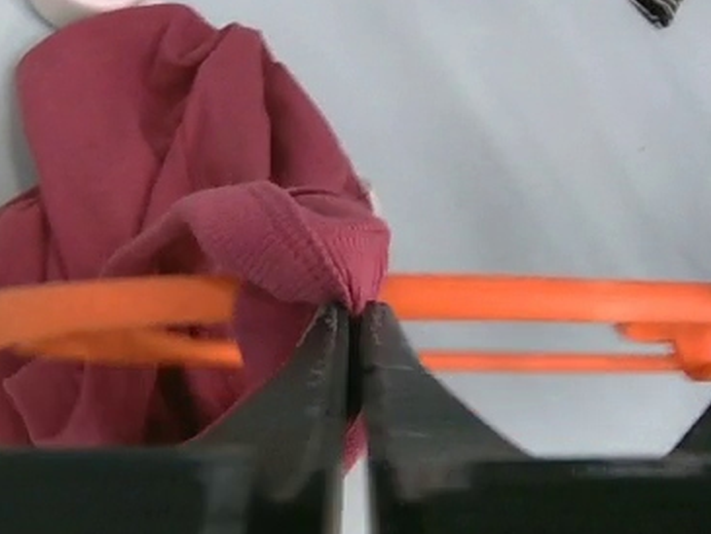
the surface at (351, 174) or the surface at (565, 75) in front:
the surface at (351, 174)
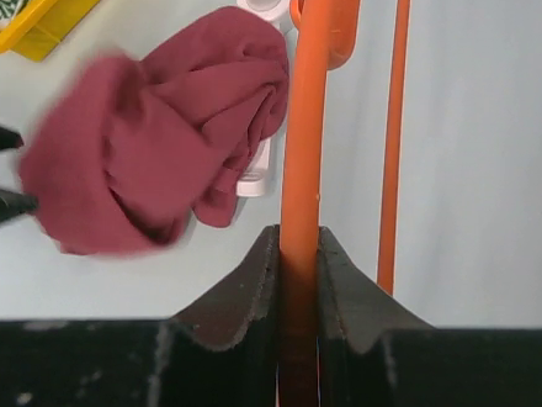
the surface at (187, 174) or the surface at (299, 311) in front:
the surface at (299, 311)
